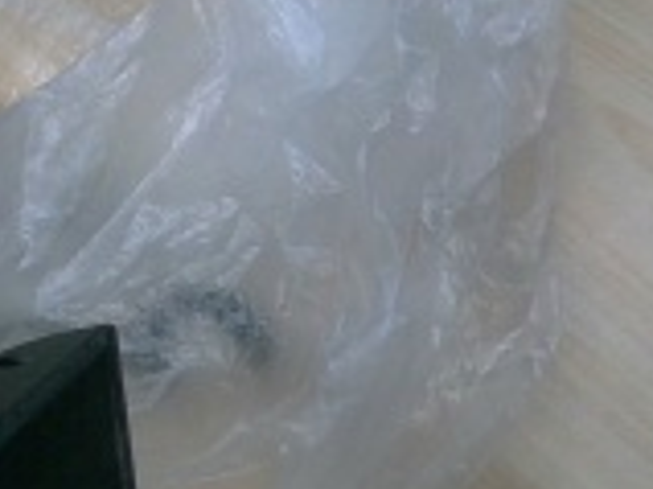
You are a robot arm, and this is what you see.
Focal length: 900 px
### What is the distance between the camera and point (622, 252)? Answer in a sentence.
I'd estimate 6.7in.

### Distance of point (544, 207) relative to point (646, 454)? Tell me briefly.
approx 2.1in

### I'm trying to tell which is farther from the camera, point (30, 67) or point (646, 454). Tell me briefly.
Point (30, 67), by depth.

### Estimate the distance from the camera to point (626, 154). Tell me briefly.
Roughly 7.0in.

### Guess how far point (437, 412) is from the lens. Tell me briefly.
Depth: 6.4in.

